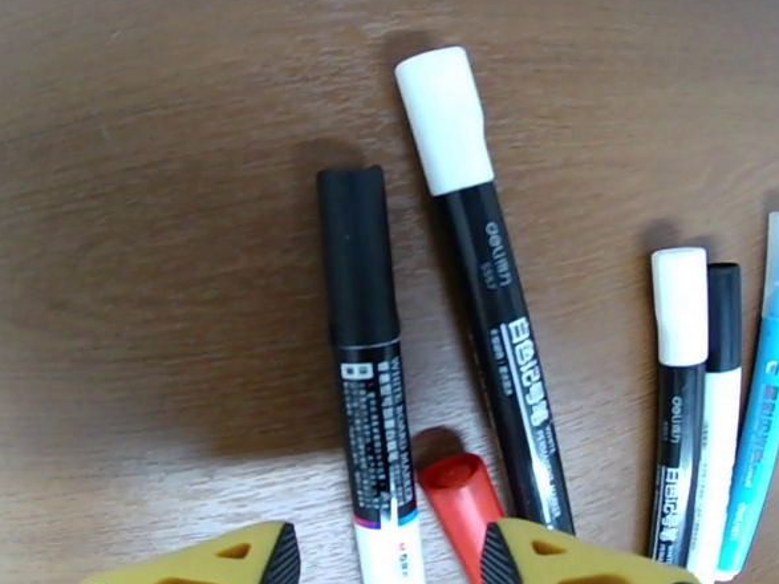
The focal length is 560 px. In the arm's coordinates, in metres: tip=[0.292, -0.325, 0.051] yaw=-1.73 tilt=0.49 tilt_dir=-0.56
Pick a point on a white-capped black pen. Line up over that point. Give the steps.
White-capped black pen: at (475, 240)
Where the gripper would land: (379, 477)
Error right in the picture ≈ 0.022 m
Error up in the picture ≈ 0.053 m
Picture right, in the arm's axes = (cos(yaw), sin(yaw)) = (cos(-1.73), sin(-1.73)) = (-0.159, -0.987)
Picture up, in the arm's axes = (-sin(yaw), cos(yaw)) = (0.987, -0.159)
Move = error right × picture right + error up × picture up = 0.022 × (-0.159, -0.987) + 0.053 × (0.987, -0.159) = (0.049, -0.030) m
New position = tip + move = (0.292, -0.325) + (0.049, -0.030) = (0.341, -0.355) m
Distance to move = √(0.049² + (-0.030)²) = 0.057 m
Lined up before the move (within 0.02 m)? 0.057 ≥ 0.02, so no
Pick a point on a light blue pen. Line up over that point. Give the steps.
Light blue pen: at (761, 374)
Where the gripper would land: (379, 477)
Error right in the picture ≈ 0.131 m
Error up in the picture ≈ 0.010 m
Picture right, in the arm's axes = (cos(yaw), sin(yaw)) = (cos(-1.73), sin(-1.73)) = (-0.159, -0.987)
Picture up, in the arm's axes = (-sin(yaw), cos(yaw)) = (0.987, -0.159)
Move = error right × picture right + error up × picture up = 0.131 × (-0.159, -0.987) + 0.010 × (0.987, -0.159) = (-0.011, -0.131) m
New position = tip + move = (0.292, -0.325) + (-0.011, -0.131) = (0.281, -0.456) m
Distance to move = √((-0.011)² + (-0.131)²) = 0.131 m
Lined up before the move (within 0.02 m)? 0.131 ≥ 0.02, so no
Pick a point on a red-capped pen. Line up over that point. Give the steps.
Red-capped pen: at (462, 499)
Where the gripper would land: (379, 477)
Error right in the picture ≈ 0.020 m
Error up in the picture ≈ -0.008 m
Picture right, in the arm's axes = (cos(yaw), sin(yaw)) = (cos(-1.73), sin(-1.73)) = (-0.159, -0.987)
Picture up, in the arm's axes = (-sin(yaw), cos(yaw)) = (0.987, -0.159)
Move = error right × picture right + error up × picture up = 0.020 × (-0.159, -0.987) + (-0.008) × (0.987, -0.159) = (-0.011, -0.018) m
New position = tip + move = (0.292, -0.325) + (-0.011, -0.018) = (0.281, -0.343) m
Distance to move = √((-0.011)² + (-0.018)²) = 0.021 m
Lined up before the move (within 0.02 m)? 0.021 ≥ 0.02, so no
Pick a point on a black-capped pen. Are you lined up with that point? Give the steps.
Black-capped pen: at (361, 293)
Where the gripper would land: (379, 477)
Error right in the picture ≈ -0.004 m
Error up in the picture ≈ 0.042 m
Picture right, in the arm's axes = (cos(yaw), sin(yaw)) = (cos(-1.73), sin(-1.73)) = (-0.159, -0.987)
Picture up, in the arm's axes = (-sin(yaw), cos(yaw)) = (0.987, -0.159)
Move = error right × picture right + error up × picture up = -0.004 × (-0.159, -0.987) + 0.042 × (0.987, -0.159) = (0.042, -0.003) m
New position = tip + move = (0.292, -0.325) + (0.042, -0.003) = (0.334, -0.328) m
Distance to move = √(0.042² + (-0.003)²) = 0.042 m
Lined up (within 0.02 m)? 0.042 ≥ 0.02, so no
